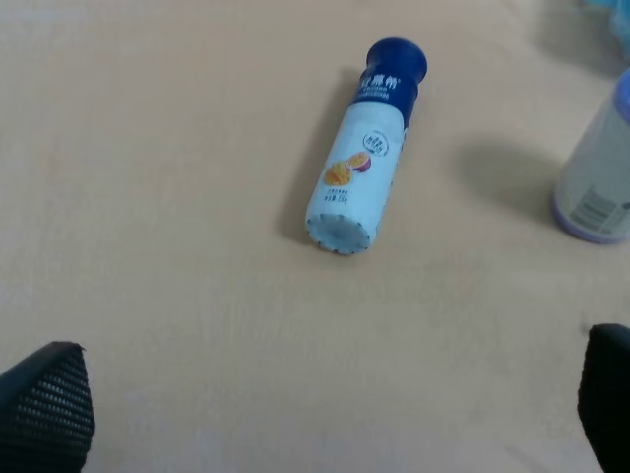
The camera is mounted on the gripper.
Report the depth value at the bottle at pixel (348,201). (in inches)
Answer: 15.1
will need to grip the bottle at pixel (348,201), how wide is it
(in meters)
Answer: 0.046
